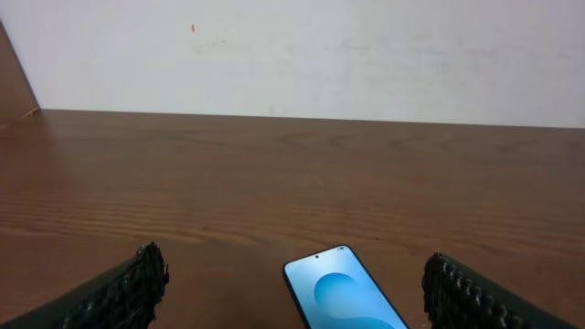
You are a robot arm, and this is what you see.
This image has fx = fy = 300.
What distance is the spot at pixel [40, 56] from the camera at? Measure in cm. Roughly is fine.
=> 57cm
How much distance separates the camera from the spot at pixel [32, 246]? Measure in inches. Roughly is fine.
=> 12in
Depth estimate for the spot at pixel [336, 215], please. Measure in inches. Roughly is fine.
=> 14in
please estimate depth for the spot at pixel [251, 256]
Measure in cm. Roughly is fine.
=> 31cm
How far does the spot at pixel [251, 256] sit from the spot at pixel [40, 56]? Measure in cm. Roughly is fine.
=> 61cm
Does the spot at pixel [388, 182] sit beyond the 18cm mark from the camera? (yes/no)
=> Yes
